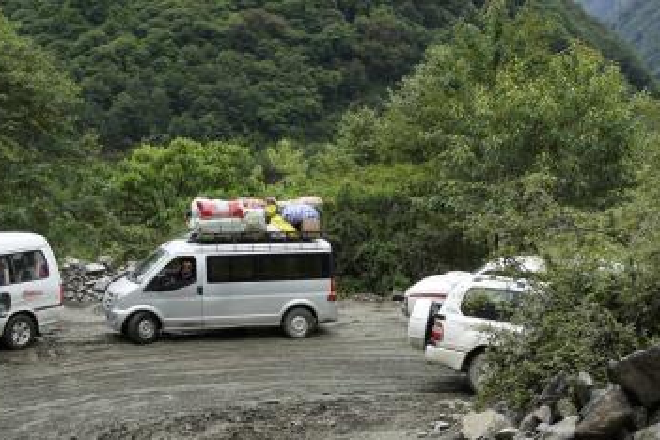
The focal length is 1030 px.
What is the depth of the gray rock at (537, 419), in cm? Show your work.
Opposite edges: (518, 424), (552, 412)
Physical span ≈ 39.8 cm
Span in pixels = √((552 - 518)² + (424 - 412)²) = 36 px
Distance from the camera = focal length · physical span / span in pixels = 1030 · 39.8 / 36 = 1138.7 cm
